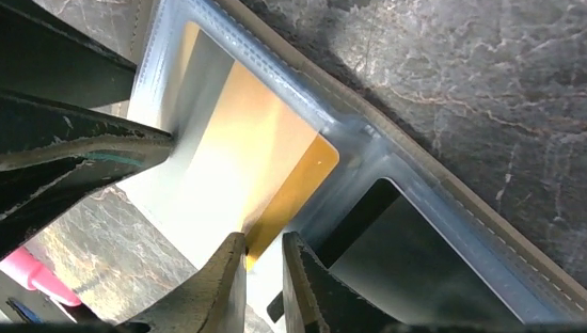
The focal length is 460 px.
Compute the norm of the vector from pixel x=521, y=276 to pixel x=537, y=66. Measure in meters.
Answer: 0.048 m
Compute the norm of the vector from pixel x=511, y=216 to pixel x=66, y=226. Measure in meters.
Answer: 0.236 m
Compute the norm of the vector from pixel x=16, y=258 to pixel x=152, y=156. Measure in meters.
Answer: 0.247 m
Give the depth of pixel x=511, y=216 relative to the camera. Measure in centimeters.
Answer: 10.9 cm
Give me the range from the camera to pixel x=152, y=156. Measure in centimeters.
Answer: 13.7 cm
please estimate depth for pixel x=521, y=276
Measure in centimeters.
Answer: 10.8 cm
